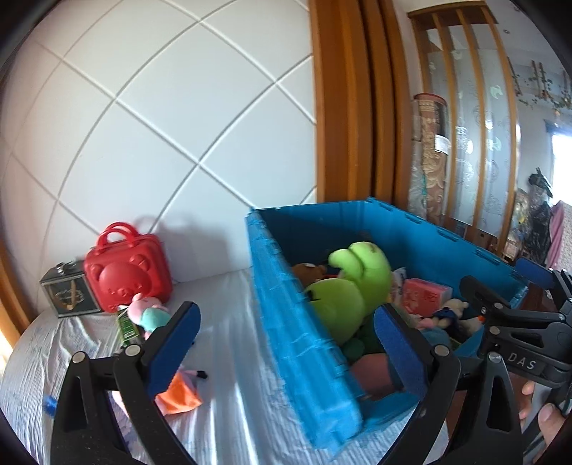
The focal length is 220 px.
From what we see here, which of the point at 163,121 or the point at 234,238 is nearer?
the point at 163,121

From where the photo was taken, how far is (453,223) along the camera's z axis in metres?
1.136

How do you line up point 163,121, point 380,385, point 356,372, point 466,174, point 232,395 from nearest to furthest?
1. point 380,385
2. point 356,372
3. point 232,395
4. point 163,121
5. point 466,174

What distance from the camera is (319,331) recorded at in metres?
0.184

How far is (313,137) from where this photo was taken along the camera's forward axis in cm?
81.2

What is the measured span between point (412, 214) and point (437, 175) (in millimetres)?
709

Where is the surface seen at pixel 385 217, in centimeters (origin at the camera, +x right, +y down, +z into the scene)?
(29.6, -7.4, 60.2)

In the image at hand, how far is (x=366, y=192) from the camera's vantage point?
827 mm

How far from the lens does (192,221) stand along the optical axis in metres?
0.741

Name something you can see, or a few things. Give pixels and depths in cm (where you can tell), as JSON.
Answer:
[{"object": "blue plastic crate", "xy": [286, 322]}, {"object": "orange cloth toy", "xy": [178, 393], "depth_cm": 31.7}, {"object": "pink tissue pack", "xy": [425, 293], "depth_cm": 40.0}, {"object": "red bear-faced case", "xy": [125, 275], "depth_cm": 53.4}, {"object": "pink pig plush", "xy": [148, 314], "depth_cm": 49.1}, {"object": "big green frog plush", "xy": [346, 289], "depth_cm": 30.5}]

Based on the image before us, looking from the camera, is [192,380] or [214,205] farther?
[214,205]

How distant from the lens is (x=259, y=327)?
1.905 feet

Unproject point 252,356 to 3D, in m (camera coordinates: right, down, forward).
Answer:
(-0.080, 0.282, 0.485)

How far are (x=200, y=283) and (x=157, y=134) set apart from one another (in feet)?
1.869

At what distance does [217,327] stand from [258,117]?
0.713 metres

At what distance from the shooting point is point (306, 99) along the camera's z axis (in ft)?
2.424

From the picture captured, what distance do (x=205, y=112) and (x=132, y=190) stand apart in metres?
0.367

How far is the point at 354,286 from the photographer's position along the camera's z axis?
12.39 inches
